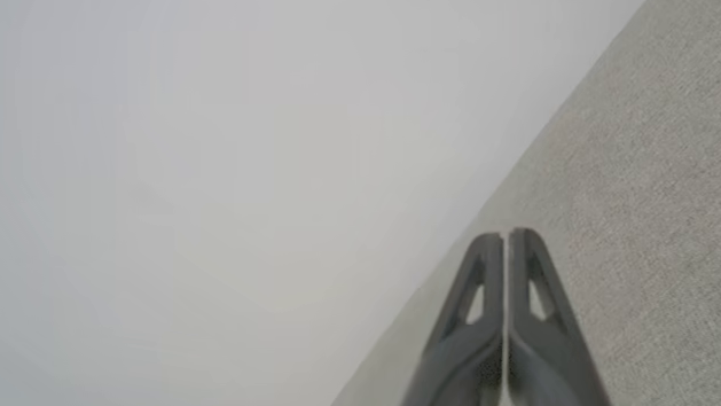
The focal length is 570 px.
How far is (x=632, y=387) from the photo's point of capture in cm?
21.9

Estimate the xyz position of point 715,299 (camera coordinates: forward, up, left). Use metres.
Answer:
(0.192, -0.038, -0.131)

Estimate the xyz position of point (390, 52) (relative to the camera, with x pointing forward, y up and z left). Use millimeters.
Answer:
(538, 144, -27)

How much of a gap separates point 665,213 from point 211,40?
442 mm

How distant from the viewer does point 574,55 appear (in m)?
0.52

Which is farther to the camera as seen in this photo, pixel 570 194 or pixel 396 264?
pixel 396 264

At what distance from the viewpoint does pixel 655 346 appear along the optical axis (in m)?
0.21

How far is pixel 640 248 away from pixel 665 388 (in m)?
0.07

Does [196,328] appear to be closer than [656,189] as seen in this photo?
No

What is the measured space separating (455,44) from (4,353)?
616 millimetres

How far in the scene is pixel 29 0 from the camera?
0.53 m

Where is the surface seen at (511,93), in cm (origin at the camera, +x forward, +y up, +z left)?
(54.6, 10.9, -14.9)

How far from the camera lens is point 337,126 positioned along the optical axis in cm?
58.3

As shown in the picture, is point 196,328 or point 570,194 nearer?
point 570,194

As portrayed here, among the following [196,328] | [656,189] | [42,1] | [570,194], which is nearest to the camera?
[656,189]

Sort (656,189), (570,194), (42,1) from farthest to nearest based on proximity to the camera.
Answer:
(42,1) > (570,194) > (656,189)

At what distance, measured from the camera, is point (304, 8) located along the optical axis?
1.720 feet

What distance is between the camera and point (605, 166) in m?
0.30

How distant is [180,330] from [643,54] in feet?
2.00

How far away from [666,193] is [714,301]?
0.205 ft

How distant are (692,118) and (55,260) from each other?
0.65 m

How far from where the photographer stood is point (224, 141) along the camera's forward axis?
1.968 feet

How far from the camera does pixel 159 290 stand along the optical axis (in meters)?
0.70
